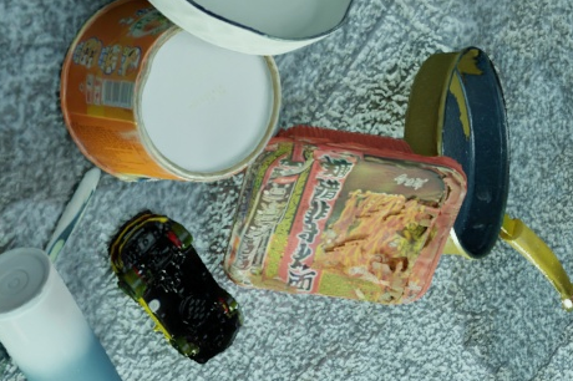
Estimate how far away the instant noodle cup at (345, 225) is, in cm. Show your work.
Endpoints: (241, 199), (451, 230)
Physical size ≈ 18.2 cm
Size in pixels = √((451 − 241)² + (230 − 199)²) = 212 px
Focal length ≈ 1140 px
Distance = focal length × physical size / size in pixels = 1140 × 18.2 / 212 = 97.9 cm
